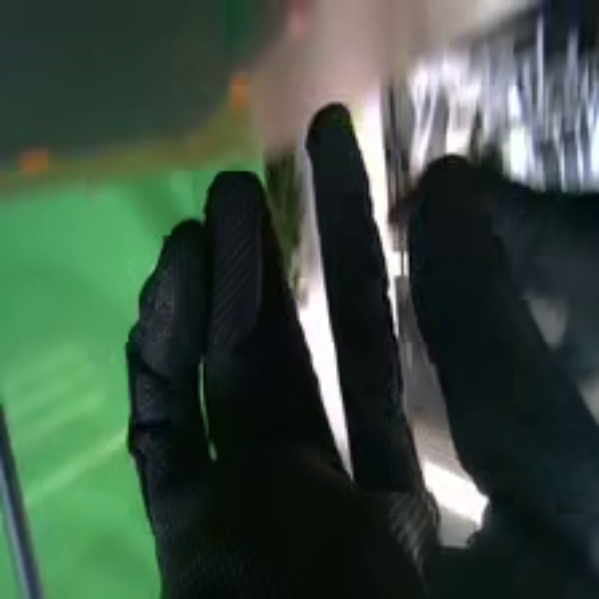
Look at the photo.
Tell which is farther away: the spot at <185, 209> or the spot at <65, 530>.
spot at <185, 209>
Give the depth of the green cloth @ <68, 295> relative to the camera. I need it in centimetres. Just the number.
98.4
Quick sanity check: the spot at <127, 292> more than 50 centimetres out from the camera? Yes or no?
yes
